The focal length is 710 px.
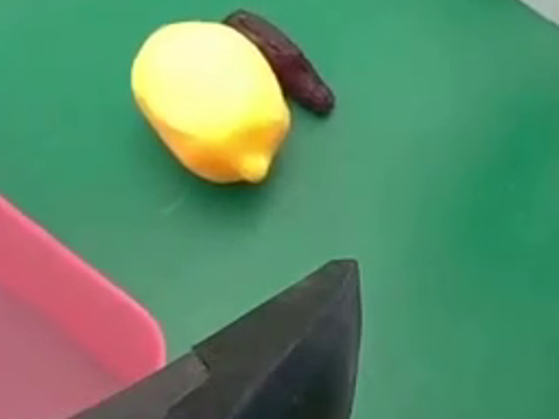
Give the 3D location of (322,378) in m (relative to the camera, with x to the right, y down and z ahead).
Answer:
(0.005, 0.020, 0.087)

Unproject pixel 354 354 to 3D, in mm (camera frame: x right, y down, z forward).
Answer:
(11, 20, 101)

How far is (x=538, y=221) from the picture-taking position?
0.310 metres

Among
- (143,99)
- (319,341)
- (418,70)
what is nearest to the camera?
(319,341)

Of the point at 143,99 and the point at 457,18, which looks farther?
the point at 457,18

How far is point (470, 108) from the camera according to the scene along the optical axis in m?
0.336

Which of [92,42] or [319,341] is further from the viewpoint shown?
[92,42]

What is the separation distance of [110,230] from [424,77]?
160 mm

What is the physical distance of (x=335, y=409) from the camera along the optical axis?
3.68 inches

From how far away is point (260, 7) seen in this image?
0.351 meters

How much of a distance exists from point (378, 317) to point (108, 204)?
11.3cm

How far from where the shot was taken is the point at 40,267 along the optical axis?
0.232 m

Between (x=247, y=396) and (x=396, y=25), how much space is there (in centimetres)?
31.5

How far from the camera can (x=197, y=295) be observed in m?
0.280

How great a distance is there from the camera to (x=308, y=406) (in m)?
0.083

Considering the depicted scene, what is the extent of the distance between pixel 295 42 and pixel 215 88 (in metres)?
0.085

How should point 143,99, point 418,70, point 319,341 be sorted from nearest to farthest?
point 319,341 → point 143,99 → point 418,70

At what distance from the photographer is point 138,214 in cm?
29.3

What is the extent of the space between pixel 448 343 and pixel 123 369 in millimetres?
119

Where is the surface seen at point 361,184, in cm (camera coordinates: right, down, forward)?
(3.6, -1.1, 30.9)

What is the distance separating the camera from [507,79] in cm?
34.9

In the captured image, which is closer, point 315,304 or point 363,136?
point 315,304
